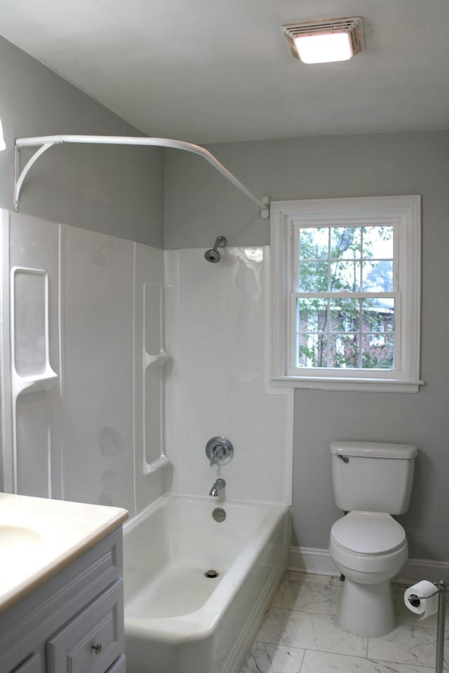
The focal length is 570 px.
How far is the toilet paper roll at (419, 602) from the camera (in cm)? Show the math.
Edges: (422, 580), (422, 619)
Real size ~ 10.5 cm
Size in pixels = 619 - 580 = 39 px
Distance from the camera = focal length * real size / size in pixels = 570 * 10.5 / 39 = 153.5 cm
